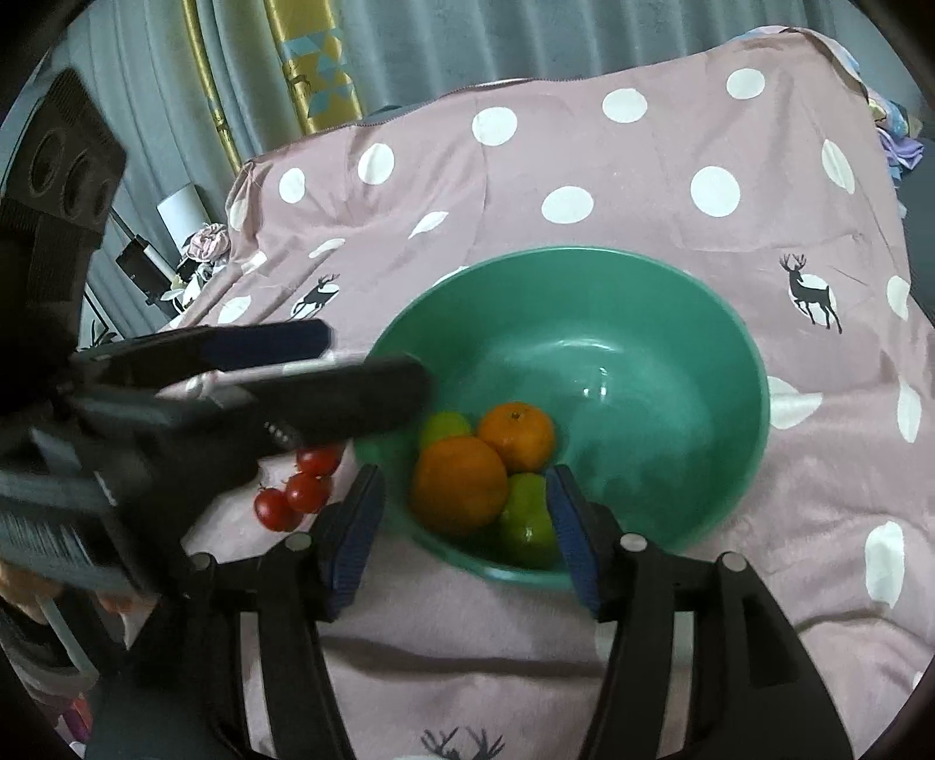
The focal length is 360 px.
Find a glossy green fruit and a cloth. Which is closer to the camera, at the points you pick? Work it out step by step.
Glossy green fruit: pixel (439, 425), depth ≈ 20.1 cm
Cloth: pixel (349, 220), depth ≈ 55.9 cm
Compare the depths: 20.1 < 55.9
Closer: glossy green fruit
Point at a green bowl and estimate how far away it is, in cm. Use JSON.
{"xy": [647, 373], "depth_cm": 22.2}
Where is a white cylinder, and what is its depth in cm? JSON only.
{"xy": [183, 212], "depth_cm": 84.0}
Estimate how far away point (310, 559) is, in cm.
7.1
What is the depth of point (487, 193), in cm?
46.3
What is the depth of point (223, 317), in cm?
46.8
